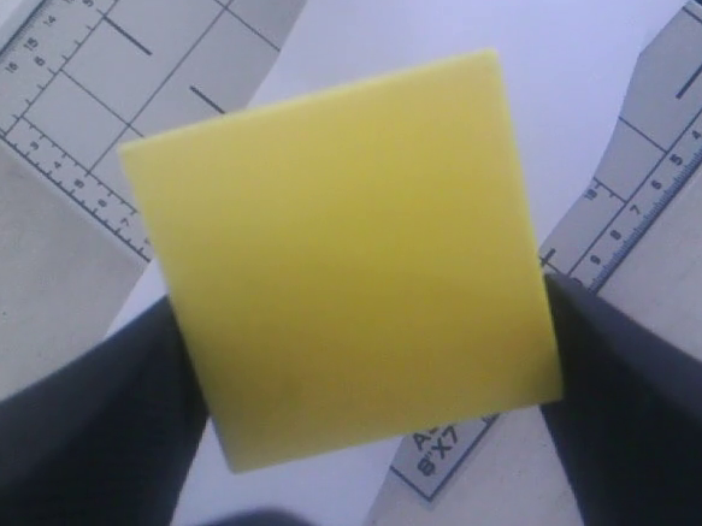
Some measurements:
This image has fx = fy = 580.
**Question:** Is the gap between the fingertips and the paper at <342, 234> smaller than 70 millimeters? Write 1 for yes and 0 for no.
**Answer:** 1

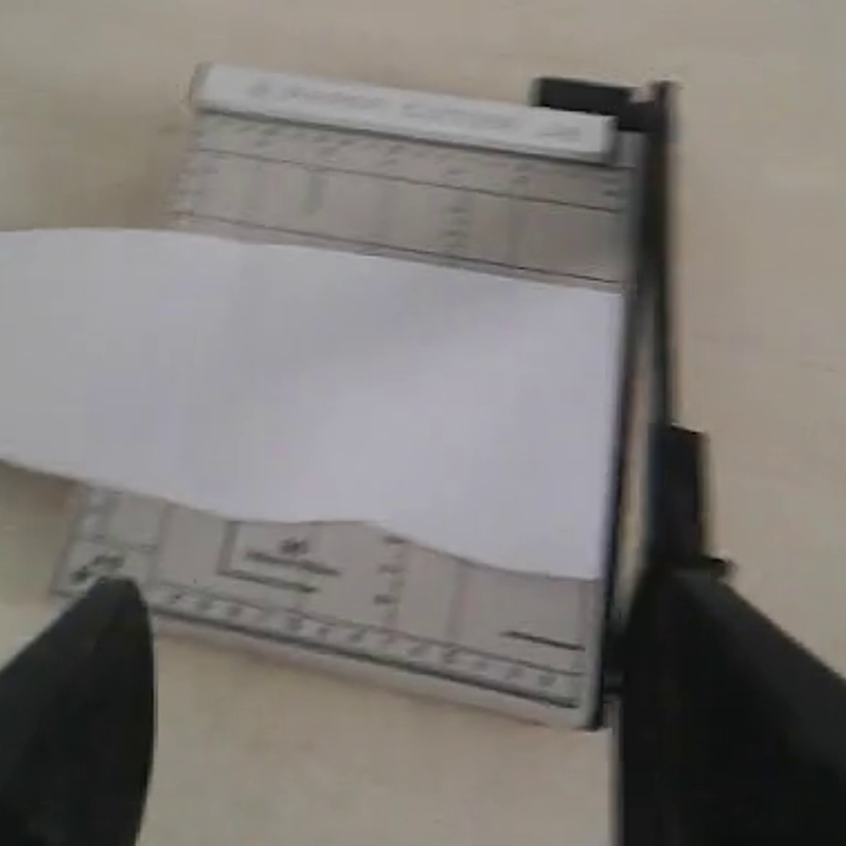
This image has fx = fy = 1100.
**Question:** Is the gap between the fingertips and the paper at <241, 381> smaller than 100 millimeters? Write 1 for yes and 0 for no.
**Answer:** 0

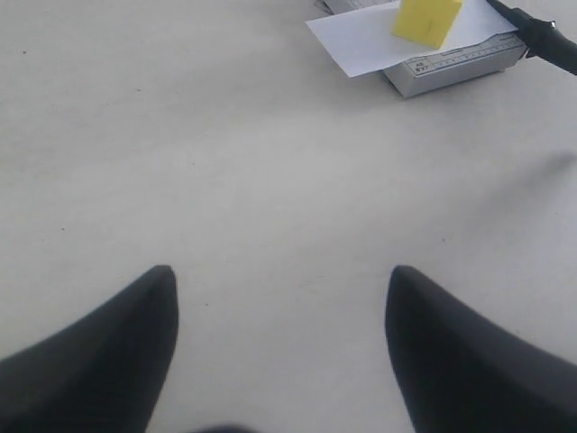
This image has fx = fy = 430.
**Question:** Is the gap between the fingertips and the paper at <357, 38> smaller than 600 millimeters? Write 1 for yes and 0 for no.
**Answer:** 1

